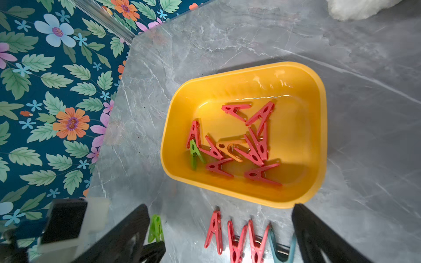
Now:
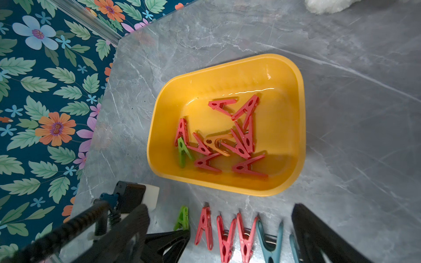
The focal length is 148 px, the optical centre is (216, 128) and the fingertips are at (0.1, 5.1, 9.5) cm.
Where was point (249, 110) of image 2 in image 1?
[264, 116]
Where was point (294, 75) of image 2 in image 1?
[314, 84]
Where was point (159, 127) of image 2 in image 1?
[173, 128]
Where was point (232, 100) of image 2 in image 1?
[246, 105]
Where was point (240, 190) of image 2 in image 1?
[252, 199]
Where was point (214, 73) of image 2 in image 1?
[230, 78]
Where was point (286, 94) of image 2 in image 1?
[304, 103]
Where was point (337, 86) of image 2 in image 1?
[359, 97]
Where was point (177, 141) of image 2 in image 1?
[190, 143]
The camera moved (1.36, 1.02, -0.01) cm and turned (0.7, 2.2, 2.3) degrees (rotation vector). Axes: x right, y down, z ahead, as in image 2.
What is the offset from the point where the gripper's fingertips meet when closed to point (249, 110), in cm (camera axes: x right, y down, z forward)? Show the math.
Same point in image 1: (264, 116)
Lens distortion: small
Corrected for the turn = (264, 116) rotated by (-0.7, -2.2, -2.3) degrees = (257, 116)
Shift in x = 257 - 249 = 8 px, too small to triangulate
Estimated depth ≈ 24.6 cm
Right of the camera ≈ 5.5 cm
Down from the camera ≈ -2.8 cm
From the fingertips = (right, down, depth) - fingertips = (5.5, -2.8, 24.6) - (0.1, 5.1, 9.5) = (5.4, -7.9, 15.1) cm
Is that point where the fingertips would close? no
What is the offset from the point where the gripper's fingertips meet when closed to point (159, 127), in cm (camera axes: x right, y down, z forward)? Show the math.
Same point in image 1: (173, 128)
Lens distortion: small
Corrected for the turn = (173, 128) rotated by (-0.7, -2.2, -2.3) degrees = (167, 132)
Shift in x = 167 - 159 = 8 px, too small to triangulate
Estimated depth ≈ 27.3 cm
Right of the camera = (x - centre x) × depth / focal length = (159 - 216) × 27.3 / 148 = -10.5 cm
Down from the camera = (y - centre y) × depth / focal length = (127 - 128) × 27.3 / 148 = -0.2 cm
From the fingertips = (right, down, depth) - fingertips = (-10.5, -0.2, 27.3) - (0.1, 5.1, 9.5) = (-10.6, -5.3, 17.8) cm
Is that point where the fingertips would close? no
